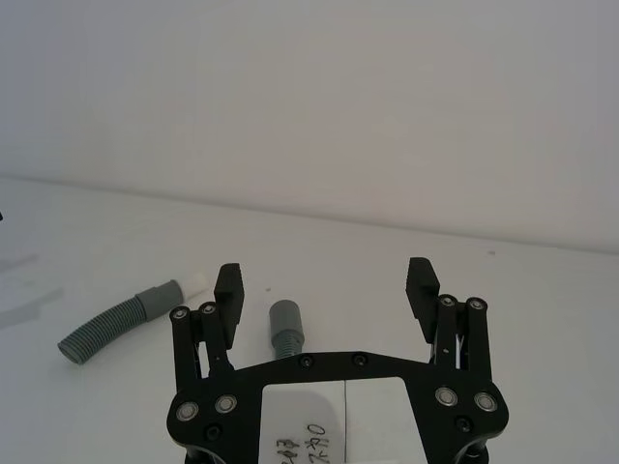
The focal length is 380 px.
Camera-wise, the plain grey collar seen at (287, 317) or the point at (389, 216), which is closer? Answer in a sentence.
That would be the plain grey collar seen at (287, 317).
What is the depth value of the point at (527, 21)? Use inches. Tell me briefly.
13.9 inches from the camera.
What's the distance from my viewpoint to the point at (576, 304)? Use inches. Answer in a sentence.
I'd estimate 15.5 inches.
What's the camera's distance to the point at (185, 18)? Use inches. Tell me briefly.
Maybe 16.1 inches.
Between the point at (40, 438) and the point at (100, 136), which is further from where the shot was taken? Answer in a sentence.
It's the point at (100, 136).
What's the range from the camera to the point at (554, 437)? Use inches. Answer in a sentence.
It's 11.1 inches away.
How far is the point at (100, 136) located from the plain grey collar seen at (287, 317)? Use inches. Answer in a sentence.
That's roughly 15.7 inches.
